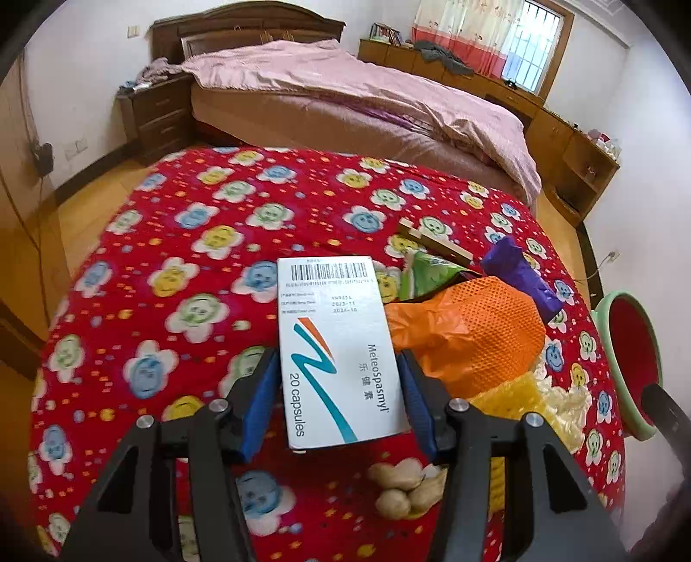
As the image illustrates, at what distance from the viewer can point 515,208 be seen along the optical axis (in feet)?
1.091

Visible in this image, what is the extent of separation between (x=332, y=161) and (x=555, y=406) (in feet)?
1.081

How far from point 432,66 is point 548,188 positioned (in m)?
1.853

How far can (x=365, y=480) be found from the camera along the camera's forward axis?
11.4 centimetres

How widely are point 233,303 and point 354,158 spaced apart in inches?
9.57

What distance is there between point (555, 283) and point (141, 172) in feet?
6.079

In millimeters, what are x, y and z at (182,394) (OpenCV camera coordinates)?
(-94, 64, 125)

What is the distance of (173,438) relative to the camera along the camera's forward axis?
6.0 centimetres

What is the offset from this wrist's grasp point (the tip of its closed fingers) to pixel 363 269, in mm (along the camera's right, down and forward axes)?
(11, -42, 1)

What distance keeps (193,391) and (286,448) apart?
6.3 centimetres

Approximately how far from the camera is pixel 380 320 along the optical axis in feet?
0.387

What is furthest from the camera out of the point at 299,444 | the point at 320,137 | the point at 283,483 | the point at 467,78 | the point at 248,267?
the point at 467,78

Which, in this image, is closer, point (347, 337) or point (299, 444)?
point (299, 444)

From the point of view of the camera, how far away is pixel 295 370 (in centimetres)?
10.1

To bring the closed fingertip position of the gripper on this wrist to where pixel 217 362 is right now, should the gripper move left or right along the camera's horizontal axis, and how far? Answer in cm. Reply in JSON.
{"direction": "left", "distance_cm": 7.4}

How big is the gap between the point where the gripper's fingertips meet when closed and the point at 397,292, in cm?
8.1

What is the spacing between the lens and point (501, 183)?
2.240 ft

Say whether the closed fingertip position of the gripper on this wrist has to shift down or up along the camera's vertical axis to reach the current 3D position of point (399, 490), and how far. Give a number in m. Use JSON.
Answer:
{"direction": "down", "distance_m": 0.073}

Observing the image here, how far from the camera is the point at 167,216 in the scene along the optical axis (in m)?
0.209

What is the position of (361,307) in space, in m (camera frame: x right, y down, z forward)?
(0.009, 0.010, 0.120)

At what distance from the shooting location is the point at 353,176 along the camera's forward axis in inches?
11.29

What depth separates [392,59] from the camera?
7.583 feet

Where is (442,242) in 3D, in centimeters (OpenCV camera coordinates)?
(9.0, -3.9, 22.7)

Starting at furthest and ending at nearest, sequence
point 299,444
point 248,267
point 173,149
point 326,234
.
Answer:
point 173,149, point 326,234, point 248,267, point 299,444

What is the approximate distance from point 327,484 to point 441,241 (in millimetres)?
210

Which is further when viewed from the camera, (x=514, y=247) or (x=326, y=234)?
(x=326, y=234)

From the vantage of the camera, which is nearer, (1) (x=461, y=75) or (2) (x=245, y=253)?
(2) (x=245, y=253)
